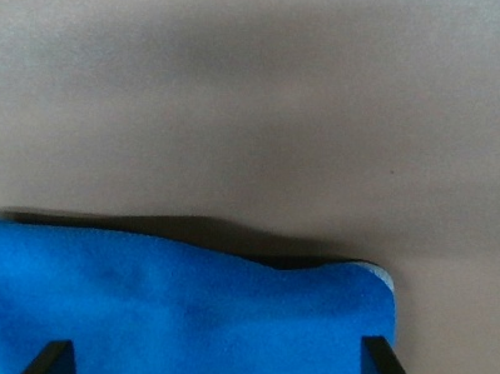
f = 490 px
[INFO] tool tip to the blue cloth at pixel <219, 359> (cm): 6.1
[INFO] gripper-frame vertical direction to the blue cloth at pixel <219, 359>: down
